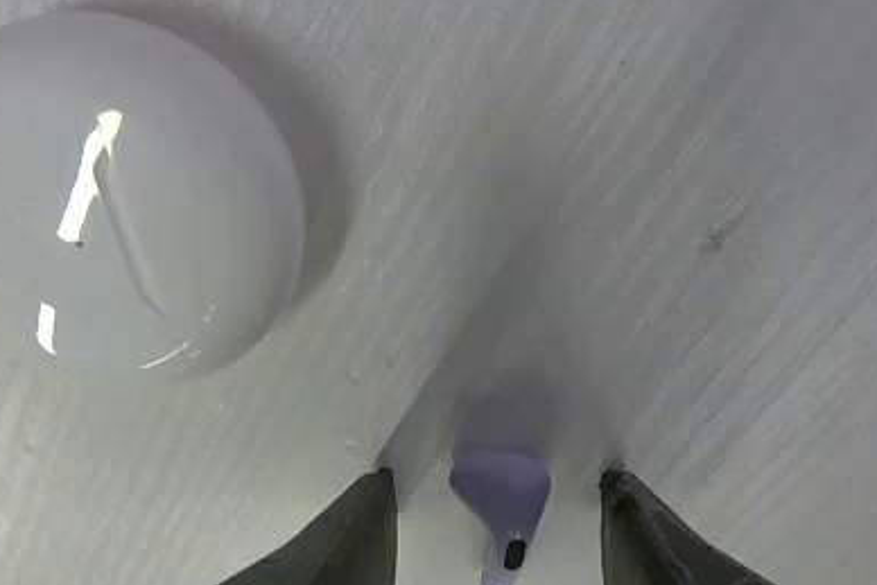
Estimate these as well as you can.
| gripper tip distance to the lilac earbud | 0.7 centimetres |
